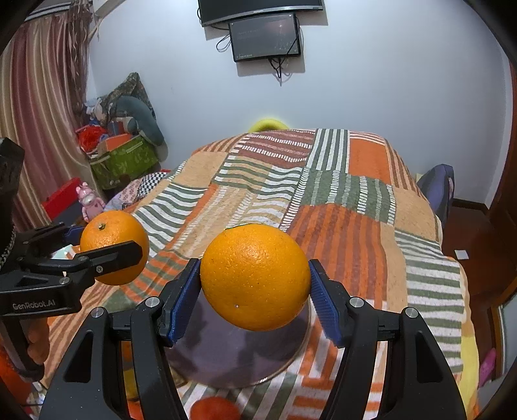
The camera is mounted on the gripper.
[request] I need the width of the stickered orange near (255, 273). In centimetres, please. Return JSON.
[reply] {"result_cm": 5.8}
